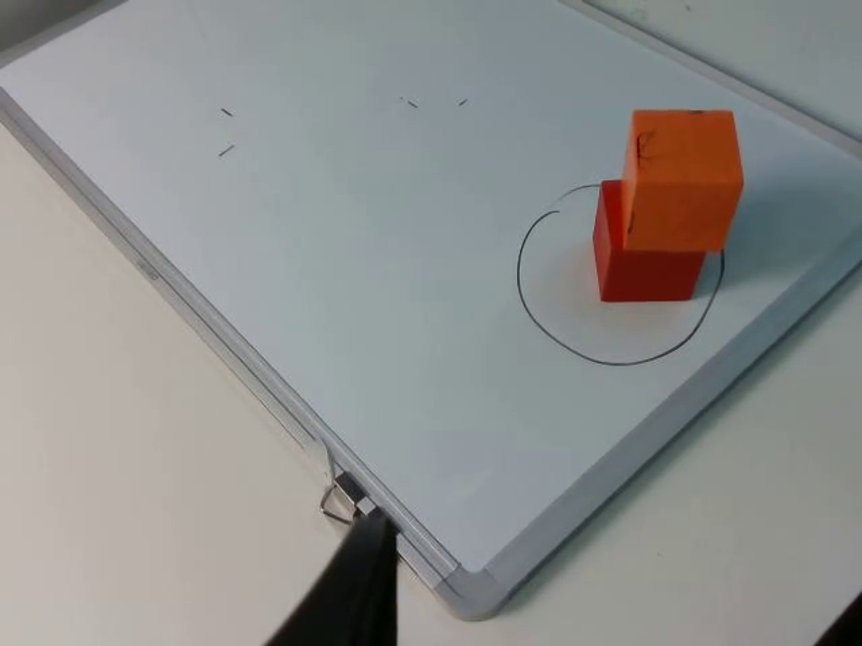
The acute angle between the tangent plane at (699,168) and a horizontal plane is 4 deg.
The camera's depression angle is 53 deg.
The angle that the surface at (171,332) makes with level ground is 0 deg.
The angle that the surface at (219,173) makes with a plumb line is 89 deg.
